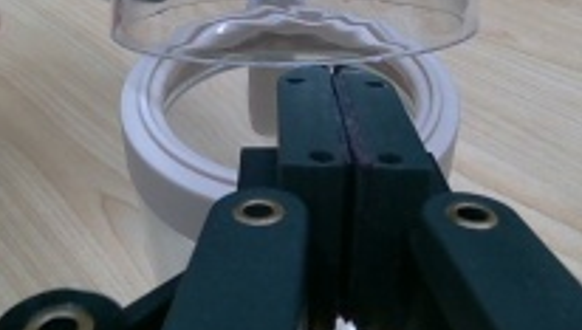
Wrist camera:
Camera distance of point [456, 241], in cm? roughly 6.9 centimeters
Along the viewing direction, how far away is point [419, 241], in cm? roughly 7.4 centimeters
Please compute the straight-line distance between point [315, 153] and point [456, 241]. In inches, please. roughly 0.9 inches
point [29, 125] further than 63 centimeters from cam no
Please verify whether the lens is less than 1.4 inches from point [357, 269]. no
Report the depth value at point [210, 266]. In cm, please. roughly 6.3 centimeters
